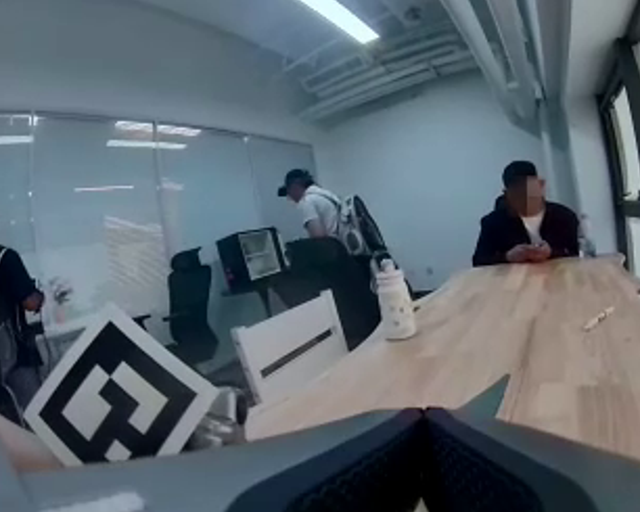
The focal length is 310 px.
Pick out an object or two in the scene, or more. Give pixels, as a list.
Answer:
- notebook (480,400)

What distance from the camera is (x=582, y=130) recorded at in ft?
5.361

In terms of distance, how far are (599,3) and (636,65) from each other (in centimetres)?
44.2

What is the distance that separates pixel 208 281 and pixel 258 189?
1601 millimetres

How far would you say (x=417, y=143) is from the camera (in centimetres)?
352.8

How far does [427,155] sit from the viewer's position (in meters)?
3.464

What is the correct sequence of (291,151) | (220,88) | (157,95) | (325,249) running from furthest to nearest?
1. (291,151)
2. (220,88)
3. (157,95)
4. (325,249)

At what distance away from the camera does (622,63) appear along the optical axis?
86.7 cm

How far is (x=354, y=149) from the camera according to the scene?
4128 millimetres

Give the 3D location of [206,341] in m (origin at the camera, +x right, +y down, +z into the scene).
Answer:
(-0.858, 0.621, 2.377)

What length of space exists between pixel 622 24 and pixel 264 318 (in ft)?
12.072

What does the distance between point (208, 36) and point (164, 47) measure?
55.3 centimetres

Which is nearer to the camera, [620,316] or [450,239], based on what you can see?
[620,316]

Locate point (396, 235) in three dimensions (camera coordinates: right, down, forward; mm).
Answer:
(951, -268, 3909)

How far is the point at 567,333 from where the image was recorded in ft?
1.551

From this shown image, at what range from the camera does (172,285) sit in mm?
2569

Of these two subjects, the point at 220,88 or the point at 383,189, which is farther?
the point at 383,189

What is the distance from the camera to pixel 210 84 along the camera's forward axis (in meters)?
3.205
